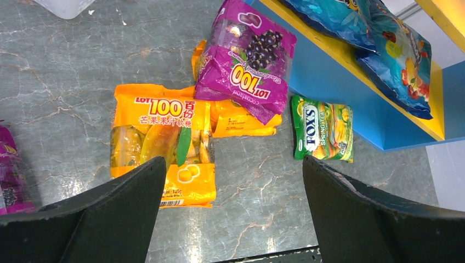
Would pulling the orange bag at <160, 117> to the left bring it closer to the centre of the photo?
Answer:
no
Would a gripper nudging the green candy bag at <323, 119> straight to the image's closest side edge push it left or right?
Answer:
right
